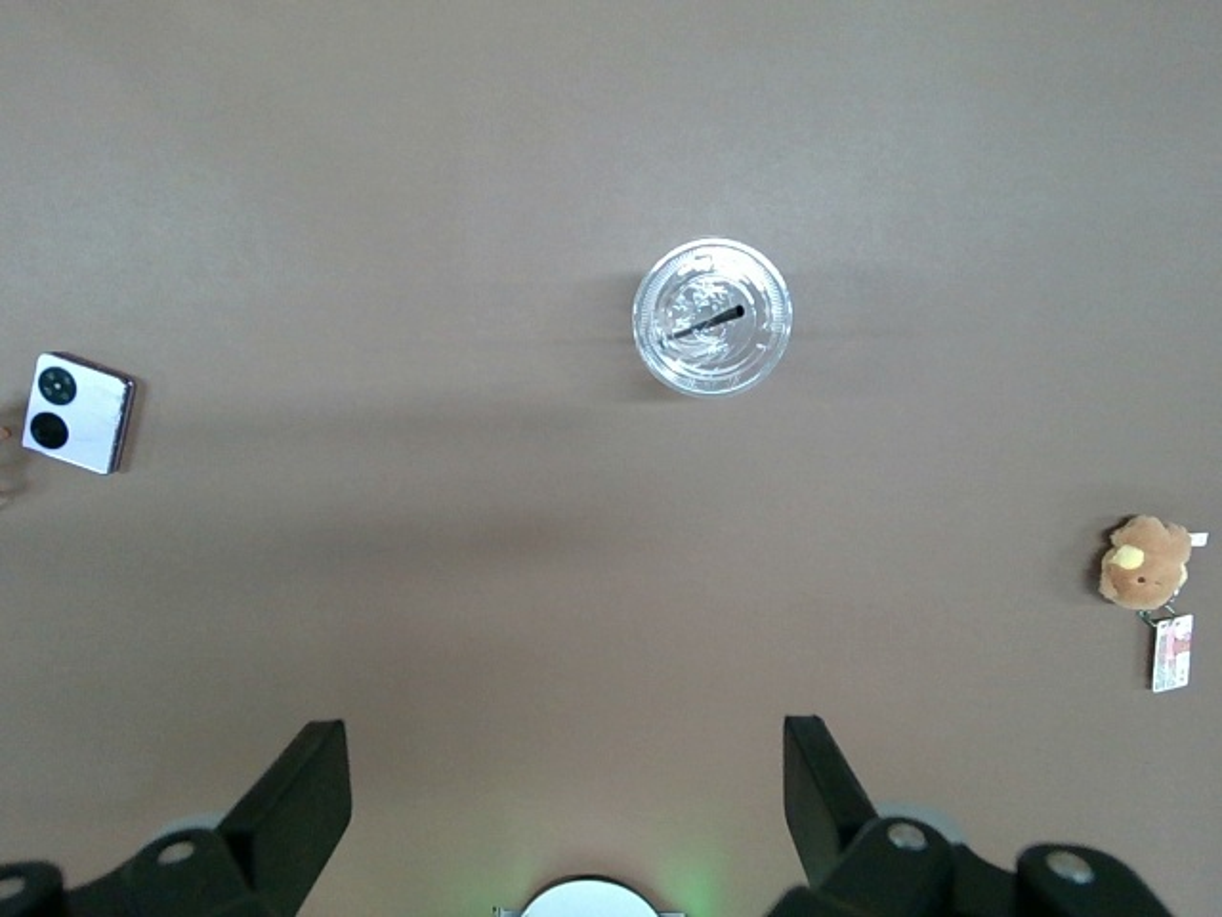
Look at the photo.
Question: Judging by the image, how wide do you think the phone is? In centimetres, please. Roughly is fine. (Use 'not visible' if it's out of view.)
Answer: 8 cm

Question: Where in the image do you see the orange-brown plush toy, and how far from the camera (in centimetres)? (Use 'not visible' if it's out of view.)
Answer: (1146,562), 60 cm

